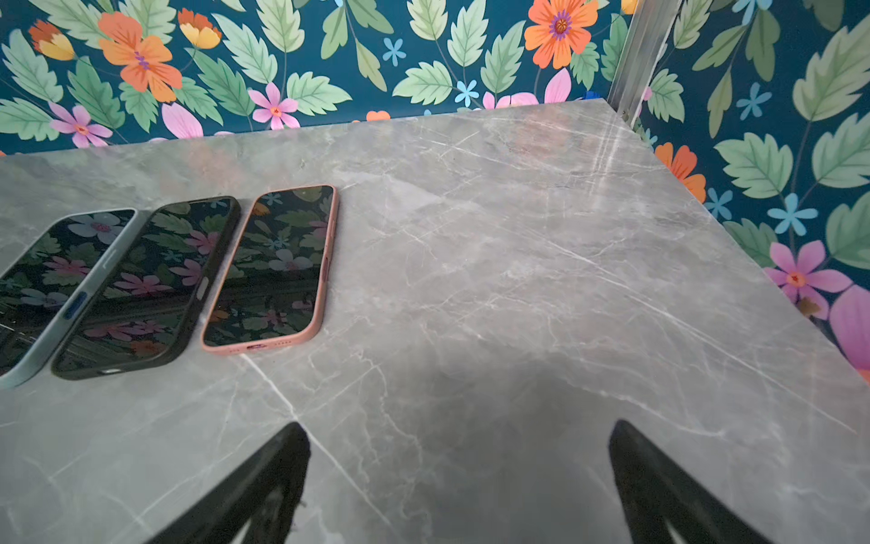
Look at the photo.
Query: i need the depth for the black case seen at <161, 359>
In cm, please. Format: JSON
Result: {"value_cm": 18.7}
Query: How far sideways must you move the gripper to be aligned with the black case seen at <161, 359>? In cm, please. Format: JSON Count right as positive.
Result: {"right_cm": -17.9}
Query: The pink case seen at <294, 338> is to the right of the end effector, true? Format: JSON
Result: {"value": false}
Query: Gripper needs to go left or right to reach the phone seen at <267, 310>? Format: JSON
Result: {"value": "left"}
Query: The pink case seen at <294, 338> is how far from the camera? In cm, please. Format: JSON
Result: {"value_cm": 19.1}
